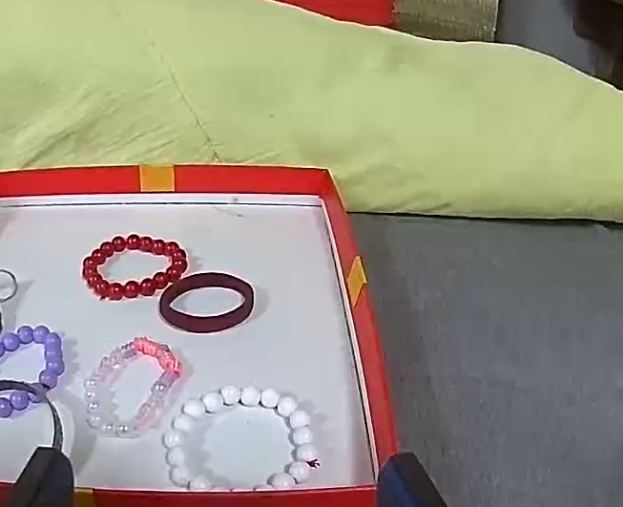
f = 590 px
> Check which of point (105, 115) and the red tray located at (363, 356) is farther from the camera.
Point (105, 115)
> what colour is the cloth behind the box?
it's a light yellowish green.
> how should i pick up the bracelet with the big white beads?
grip it gently by a bead or two and lift slowly, so you don't strain the string.
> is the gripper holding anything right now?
no, nothing can be seen held between the two dark tips at the bottom of the photo.
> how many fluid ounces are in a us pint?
there are 16 us fluid ounces in a us pint.
